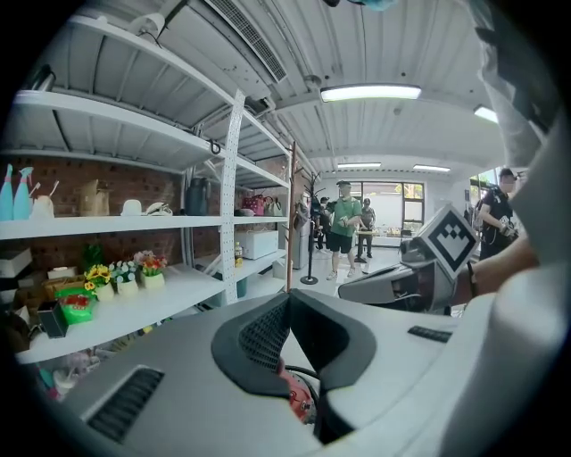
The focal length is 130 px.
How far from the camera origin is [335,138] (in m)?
2.727

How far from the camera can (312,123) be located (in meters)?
2.233

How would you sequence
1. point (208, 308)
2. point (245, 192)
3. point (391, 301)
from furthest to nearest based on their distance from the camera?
point (245, 192), point (208, 308), point (391, 301)

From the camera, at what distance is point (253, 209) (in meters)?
1.313

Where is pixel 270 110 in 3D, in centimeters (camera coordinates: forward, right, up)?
(150.2, -24.4, 163.9)

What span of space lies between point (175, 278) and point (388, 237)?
6182 millimetres

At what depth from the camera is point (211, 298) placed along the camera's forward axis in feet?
3.967

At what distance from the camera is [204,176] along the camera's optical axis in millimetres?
1161

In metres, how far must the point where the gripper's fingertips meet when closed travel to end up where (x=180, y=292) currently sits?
0.862

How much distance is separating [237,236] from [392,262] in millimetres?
3610

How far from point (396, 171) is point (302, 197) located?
187.98 inches

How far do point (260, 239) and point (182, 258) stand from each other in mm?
769

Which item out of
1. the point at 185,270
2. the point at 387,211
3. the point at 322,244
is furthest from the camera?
the point at 387,211

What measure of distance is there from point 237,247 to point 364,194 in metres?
5.446

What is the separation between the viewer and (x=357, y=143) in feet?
9.136

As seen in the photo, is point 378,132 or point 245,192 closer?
point 245,192

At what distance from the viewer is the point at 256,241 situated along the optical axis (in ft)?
4.104

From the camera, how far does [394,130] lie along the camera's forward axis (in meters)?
1.984

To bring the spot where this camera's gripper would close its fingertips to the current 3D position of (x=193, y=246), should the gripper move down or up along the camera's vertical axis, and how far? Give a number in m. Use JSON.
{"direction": "down", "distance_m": 0.120}

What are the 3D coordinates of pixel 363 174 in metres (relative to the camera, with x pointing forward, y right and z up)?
(4.740, 2.984, 2.148)

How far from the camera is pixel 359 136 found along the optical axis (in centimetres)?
247.2

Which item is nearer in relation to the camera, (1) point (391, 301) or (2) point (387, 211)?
(1) point (391, 301)

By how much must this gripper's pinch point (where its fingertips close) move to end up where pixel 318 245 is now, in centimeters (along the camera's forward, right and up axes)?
(410.9, 93.9, -50.7)

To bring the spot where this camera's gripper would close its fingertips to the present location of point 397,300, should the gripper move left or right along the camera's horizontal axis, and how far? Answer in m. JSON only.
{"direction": "right", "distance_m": 0.124}

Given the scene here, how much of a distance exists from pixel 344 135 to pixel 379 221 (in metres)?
3.768

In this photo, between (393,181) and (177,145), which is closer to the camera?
(177,145)

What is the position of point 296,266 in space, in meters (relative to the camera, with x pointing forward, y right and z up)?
(2.584, 0.162, -0.749)
